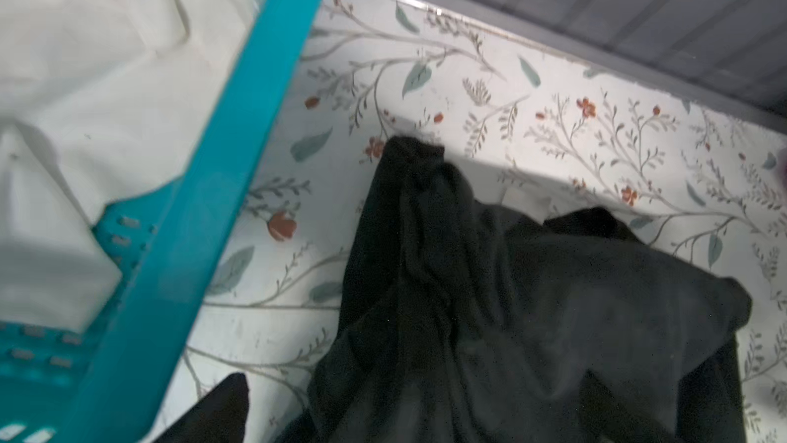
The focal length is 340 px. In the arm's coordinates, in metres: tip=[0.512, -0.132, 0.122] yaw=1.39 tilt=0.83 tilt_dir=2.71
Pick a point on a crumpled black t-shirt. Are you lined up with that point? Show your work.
Crumpled black t-shirt: pixel (503, 314)
Where the gripper would land if lowered straight down: (384, 376)
Offset right in the image ≈ 0.044 m
Offset up in the image ≈ 0.020 m
Image right, in the arm's axes = (cos(yaw), sin(yaw)) = (cos(1.39), sin(1.39)) = (0.180, 0.984)
Image up, in the arm's axes = (-sin(yaw), cos(yaw)) = (-0.984, 0.180)
Move = offset right × image right + offset up × image up = 0.044 × (0.180, 0.984) + 0.020 × (-0.984, 0.180) = (-0.012, 0.047) m
Target = tip + move = (0.512, -0.132) + (-0.012, 0.047) = (0.500, -0.085) m
Distance to move = √((-0.012)² + 0.047²) = 0.049 m
Lined up (within 0.02 m)? 0.049 ≥ 0.02, so no
